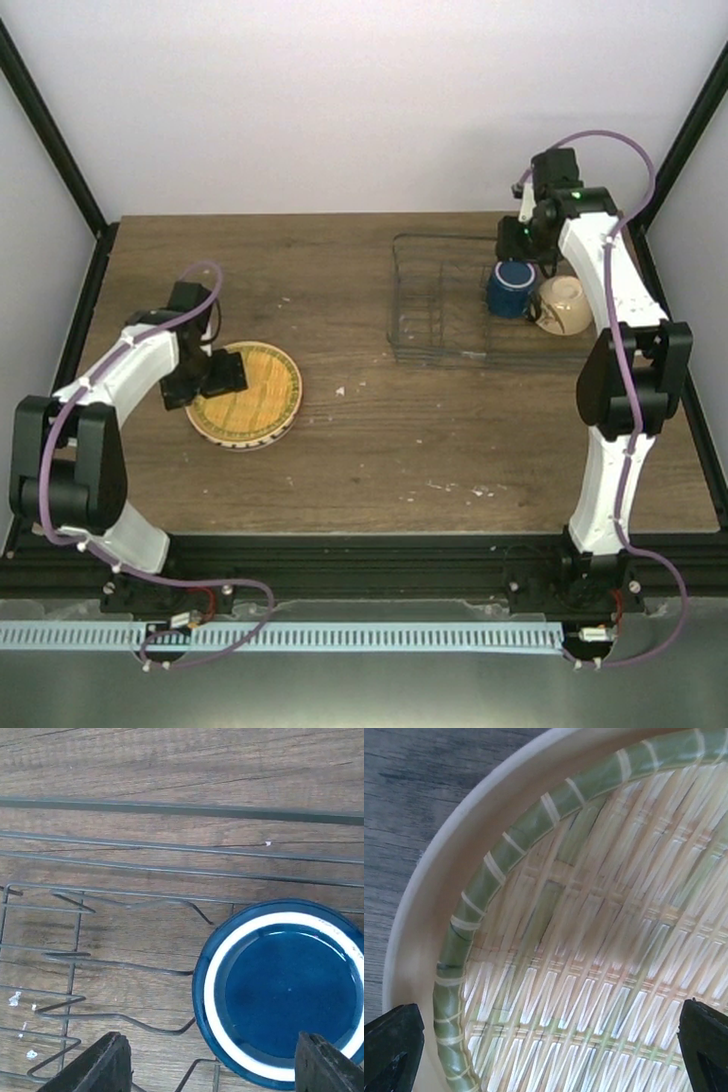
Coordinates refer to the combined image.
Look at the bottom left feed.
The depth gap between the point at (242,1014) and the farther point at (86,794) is 0.143 m.
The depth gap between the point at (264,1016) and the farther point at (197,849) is 0.114 m.
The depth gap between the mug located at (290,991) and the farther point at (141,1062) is 0.114 m.
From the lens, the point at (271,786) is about 0.267 m away.
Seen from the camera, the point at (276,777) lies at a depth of 0.267 m.
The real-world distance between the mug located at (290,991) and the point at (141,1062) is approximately 0.156 m.
